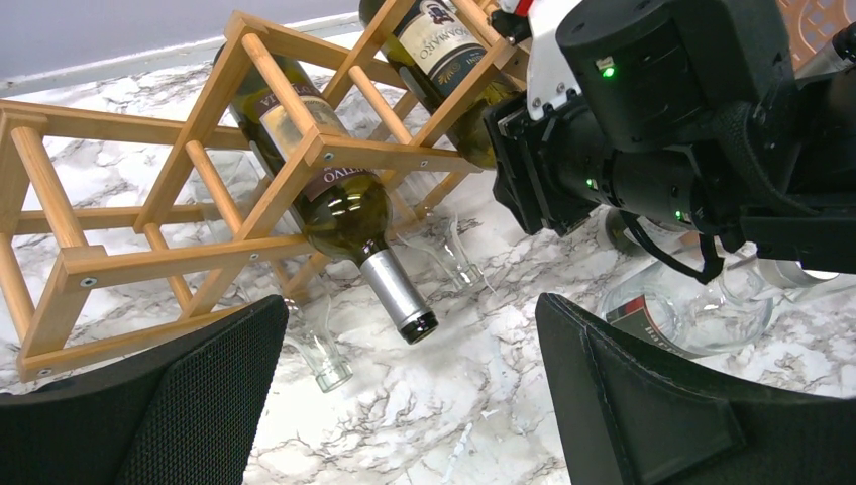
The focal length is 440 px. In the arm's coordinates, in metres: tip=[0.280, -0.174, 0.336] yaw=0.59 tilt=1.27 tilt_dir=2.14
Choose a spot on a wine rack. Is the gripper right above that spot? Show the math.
Wine rack: pixel (87, 270)
Going straight down, the gripper lands at: (401, 389)
Error right in the picture ≈ -0.171 m
Error up in the picture ≈ 0.039 m
Picture right, in the arm's axes = (cos(yaw), sin(yaw)) = (cos(0.59), sin(0.59)) = (0.831, 0.556)
Picture up, in the arm's axes = (-sin(yaw), cos(yaw)) = (-0.556, 0.831)
Move = error right × picture right + error up × picture up = -0.171 × (0.831, 0.556) + 0.039 × (-0.556, 0.831) = (-0.164, -0.063) m
Goal = tip + move = (0.280, -0.174) + (-0.164, -0.063) = (0.116, -0.237) m
Distance to move = √((-0.164)² + (-0.063)²) = 0.176 m
Lined up (within 0.02 m)? 0.176 ≥ 0.02, so no
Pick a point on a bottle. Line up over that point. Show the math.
Bottle: pixel (432, 50)
Going straight down, the gripper lands at: (401, 389)
Error right in the picture ≈ 0.018 m
Error up in the picture ≈ 0.257 m
Picture right, in the arm's axes = (cos(yaw), sin(yaw)) = (cos(0.59), sin(0.59)) = (0.831, 0.556)
Picture up, in the arm's axes = (-sin(yaw), cos(yaw)) = (-0.556, 0.831)
Move = error right × picture right + error up × picture up = 0.018 × (0.831, 0.556) + 0.257 × (-0.556, 0.831) = (-0.128, 0.224) m
Goal = tip + move = (0.280, -0.174) + (-0.128, 0.224) = (0.152, 0.050) m
Distance to move = √((-0.128)² + 0.224²) = 0.258 m
Lined up before the move (within 0.02 m)? 0.258 ≥ 0.02, so no
